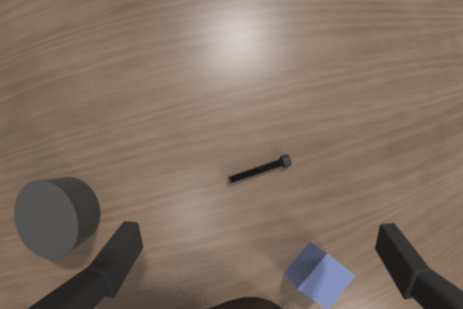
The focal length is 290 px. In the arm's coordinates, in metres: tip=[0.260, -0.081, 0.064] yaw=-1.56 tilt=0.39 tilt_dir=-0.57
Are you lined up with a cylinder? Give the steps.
Cylinder: at (56, 215)
Where the gripper would land: (235, 211)
Offset right in the picture ≈ -0.096 m
Offset up in the picture ≈ 0.002 m
Picture right, in the arm's axes = (cos(yaw), sin(yaw)) = (cos(-1.56), sin(-1.56)) = (0.011, -1.000)
Picture up, in the arm's axes = (-sin(yaw), cos(yaw)) = (1.000, 0.011)
Move = offset right * picture right + offset up * picture up = -0.096 * (0.011, -1.000) + 0.002 * (1.000, 0.011) = (0.001, 0.096) m
New position = tip + move = (0.260, -0.081) + (0.001, 0.096) = (0.261, 0.015) m
Distance to move = sqrt(0.001^2 + 0.096^2) = 0.096 m
Lined up (within 0.02 m)? 0.096 >= 0.02, so no
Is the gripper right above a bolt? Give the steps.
Bolt: at (262, 168)
Where the gripper would land: (235, 211)
Offset right in the picture ≈ 0.015 m
Offset up in the picture ≈ 0.026 m
Picture right, in the arm's axes = (cos(yaw), sin(yaw)) = (cos(-1.56), sin(-1.56)) = (0.011, -1.000)
Picture up, in the arm's axes = (-sin(yaw), cos(yaw)) = (1.000, 0.011)
Move = offset right * picture right + offset up * picture up = 0.015 * (0.011, -1.000) + 0.026 * (1.000, 0.011) = (0.026, -0.015) m
New position = tip + move = (0.260, -0.081) + (0.026, -0.015) = (0.286, -0.096) m
Distance to move = sqrt(0.026^2 + (-0.015)^2) = 0.030 m
Lined up (within 0.02 m)? 0.030 >= 0.02, so no
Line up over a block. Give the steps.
Block: at (319, 275)
Where the gripper would land: (235, 211)
Offset right in the picture ≈ 0.044 m
Offset up in the picture ≈ -0.036 m
Picture right, in the arm's axes = (cos(yaw), sin(yaw)) = (cos(-1.56), sin(-1.56)) = (0.011, -1.000)
Picture up, in the arm's axes = (-sin(yaw), cos(yaw)) = (1.000, 0.011)
Move = offset right * picture right + offset up * picture up = 0.044 * (0.011, -1.000) + (-0.036) * (1.000, 0.011) = (-0.036, -0.044) m
New position = tip + move = (0.260, -0.081) + (-0.036, -0.044) = (0.224, -0.125) m
Distance to move = sqrt((-0.036)^2 + (-0.044)^2) = 0.057 m
Already lined up (within 0.02 m)? 0.057 >= 0.02, so no
